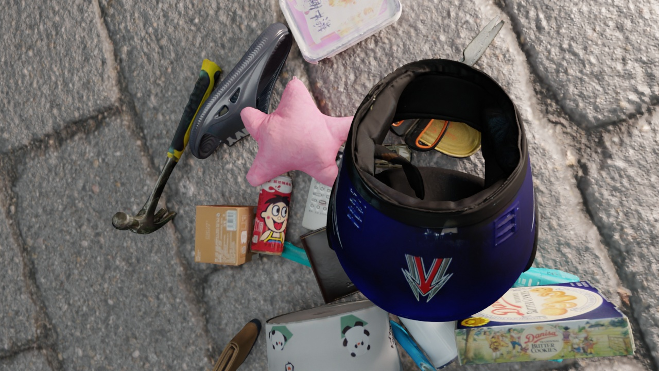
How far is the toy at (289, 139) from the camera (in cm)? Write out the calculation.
Opposite edges: (241, 117), (352, 117)
Real span parallel to the image plane ≈ 17.8 cm
Span in the image = 352 − 241 = 111 px
Focal length ≈ 470 px
Depth = focal length × real span / span in the image = 470 × 17.8 / 111 = 75.4 cm
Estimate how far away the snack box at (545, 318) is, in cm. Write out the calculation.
Opposite edges: (455, 332), (629, 322)
Real span parallel to the image plane ≈ 22.1 cm
Span in the image = √((629 − 455)² + (332 − 322)²) = 174 px
Depth = focal length × real span / span in the image = 470 × 22.1 / 174 = 59.7 cm
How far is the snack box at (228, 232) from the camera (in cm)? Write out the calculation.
Opposite edges: (195, 235), (251, 235)
Real span parallel to the image plane ≈ 9.6 cm
Span in the image = 251 − 195 = 56 px
Depth = focal length × real span / span in the image = 470 × 9.6 / 56 = 80.6 cm
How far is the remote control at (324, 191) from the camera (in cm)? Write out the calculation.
Opposite edges: (340, 146), (321, 228)
Real span parallel to the image plane ≈ 14.2 cm
Span in the image = √((340 − 321)² + (228 − 146)²) = 84 px
Depth = focal length × real span / span in the image = 470 × 14.2 / 84 = 79.5 cm
